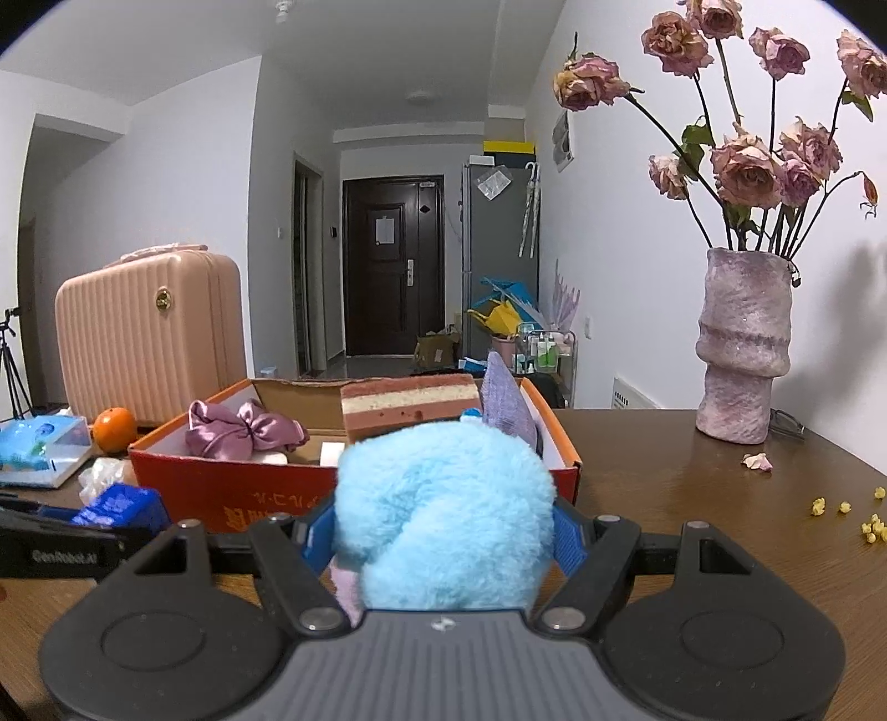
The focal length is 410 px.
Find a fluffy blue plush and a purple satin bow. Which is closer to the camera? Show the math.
Fluffy blue plush: at (444, 522), depth ≈ 11.0 cm
Purple satin bow: at (220, 434), depth ≈ 30.8 cm
Comparison: 11.0 < 30.8
Answer: fluffy blue plush
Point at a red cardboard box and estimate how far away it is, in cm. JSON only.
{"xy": [226, 494], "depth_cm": 24.9}
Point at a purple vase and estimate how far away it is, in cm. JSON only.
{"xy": [747, 311], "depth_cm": 37.9}
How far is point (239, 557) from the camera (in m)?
0.085
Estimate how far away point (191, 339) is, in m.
0.432
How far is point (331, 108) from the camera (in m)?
3.207
